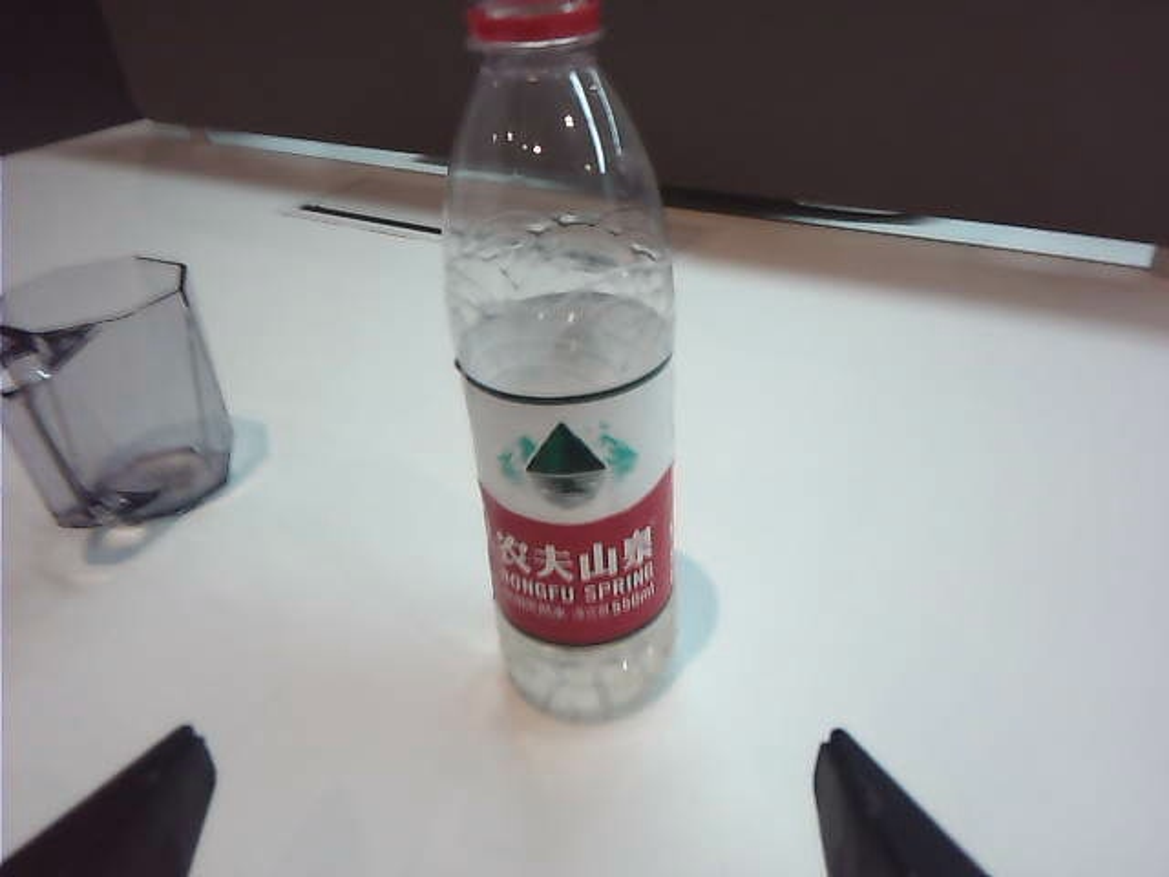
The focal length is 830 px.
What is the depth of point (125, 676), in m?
0.311
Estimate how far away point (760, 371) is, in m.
0.487
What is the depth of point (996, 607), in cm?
32.3
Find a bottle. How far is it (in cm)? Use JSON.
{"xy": [554, 236], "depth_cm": 20.0}
